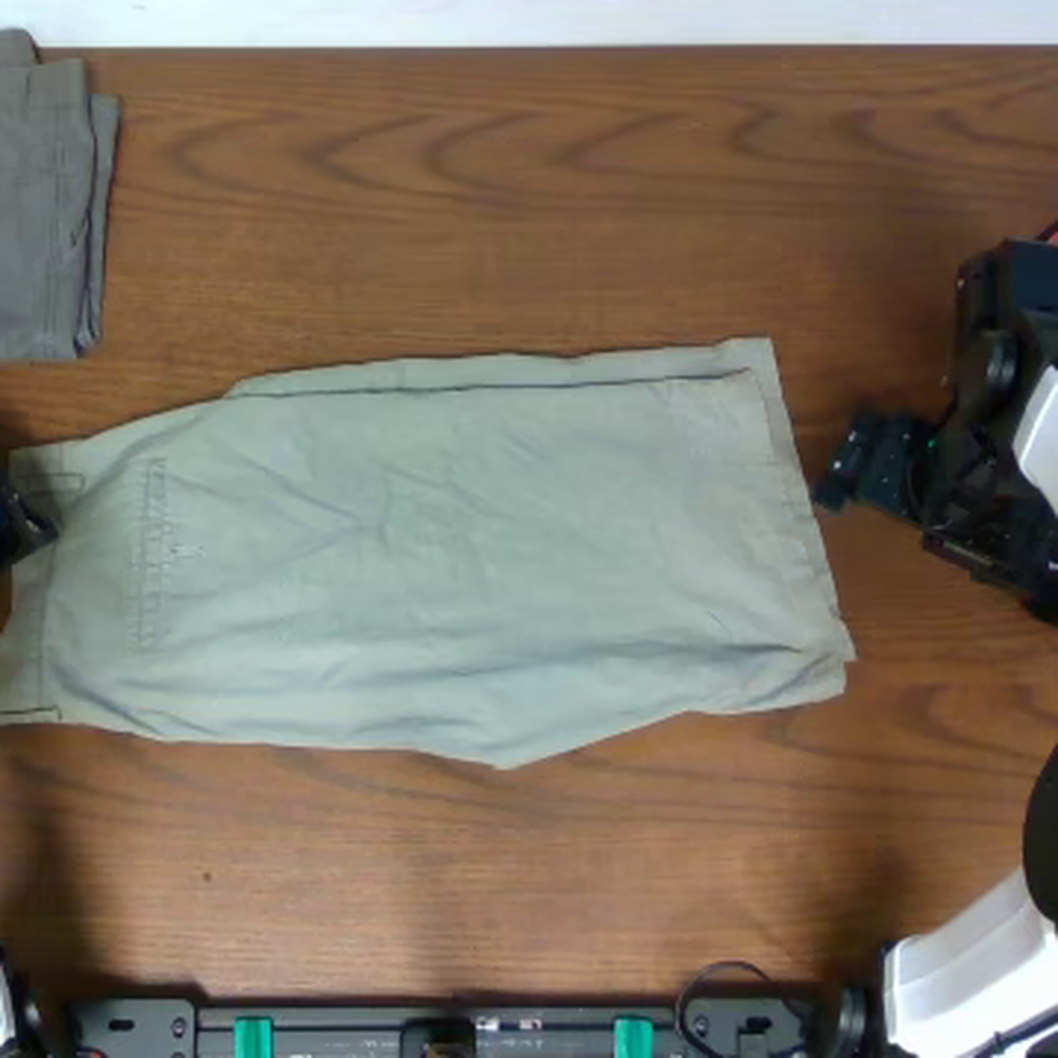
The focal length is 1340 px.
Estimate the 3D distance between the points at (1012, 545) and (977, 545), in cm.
2.0
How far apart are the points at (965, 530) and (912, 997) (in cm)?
27.2
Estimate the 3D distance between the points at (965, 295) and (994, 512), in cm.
12.2
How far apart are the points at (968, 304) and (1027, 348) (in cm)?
11.6
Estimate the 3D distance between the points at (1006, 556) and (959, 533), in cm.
2.9
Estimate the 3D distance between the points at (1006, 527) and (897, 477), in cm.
6.6
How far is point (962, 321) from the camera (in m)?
0.731
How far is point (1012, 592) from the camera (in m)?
0.794
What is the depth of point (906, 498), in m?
0.793
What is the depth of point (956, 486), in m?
0.737
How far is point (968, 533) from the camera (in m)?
0.783
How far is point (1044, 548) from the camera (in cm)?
79.6
